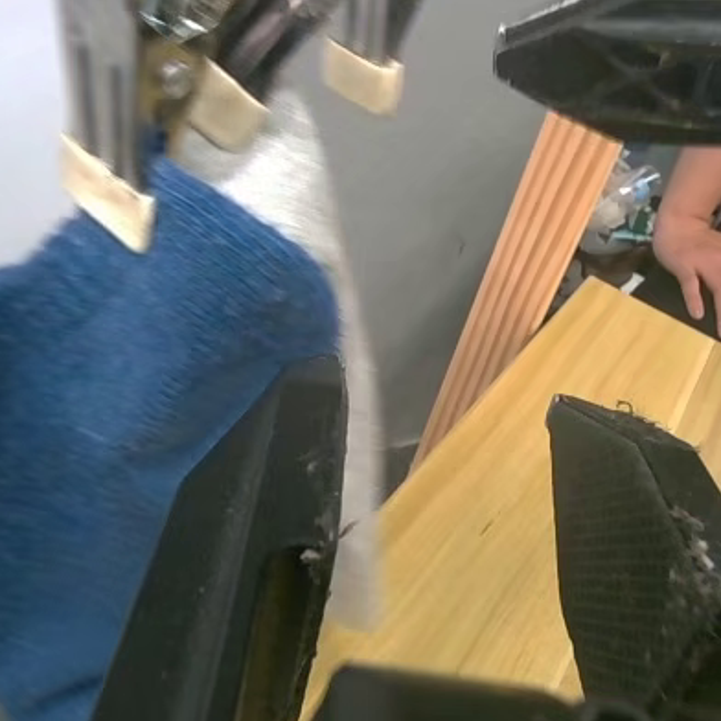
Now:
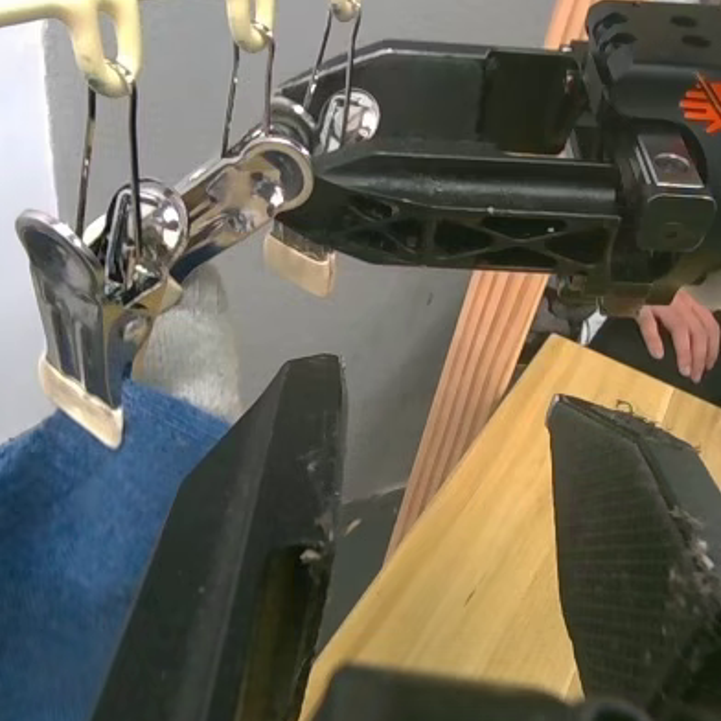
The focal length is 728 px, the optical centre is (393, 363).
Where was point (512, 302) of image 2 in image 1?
[551, 230]
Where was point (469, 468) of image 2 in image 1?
[495, 400]
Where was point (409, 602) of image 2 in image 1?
[422, 526]
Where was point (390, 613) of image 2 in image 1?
[402, 535]
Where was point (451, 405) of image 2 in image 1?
[478, 344]
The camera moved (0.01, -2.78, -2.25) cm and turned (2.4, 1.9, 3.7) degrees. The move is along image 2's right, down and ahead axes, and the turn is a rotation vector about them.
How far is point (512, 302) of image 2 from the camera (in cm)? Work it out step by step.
Match in image 1: (551, 230)
Lens distortion: small
With the camera's turn undone = (551, 230) rotated by (-2.4, -1.9, -3.7) degrees = (517, 253)
Shift in y = 253 - 302 = -49 px
Pixels from centre = 253 - 363 = -110 px
Depth = (focal length × move down - pixels from centre × move ahead) / shift = (728 × (-2.78) - (-110) × (-2.25)) / (-49) = (-2023.84 - 247.5) / (-49) = -2271.34 / (-49) = 46.4 cm
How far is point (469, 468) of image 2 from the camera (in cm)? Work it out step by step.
Match in image 1: (495, 400)
Lens distortion: small
With the camera's turn undone = (495, 400) rotated by (-2.4, -1.9, -3.7) degrees = (474, 425)
Shift in y = 425 - 468 = -43 px
Pixels from centre = 425 - 363 = 62 px
Depth = (focal length × move down - pixels from centre × move ahead) / shift = (728 × (-2.78) - 62 × (-2.25)) / (-43) = (-2023.84 - (-139.5)) / (-43) = -1884.34 / (-43) = 43.8 cm
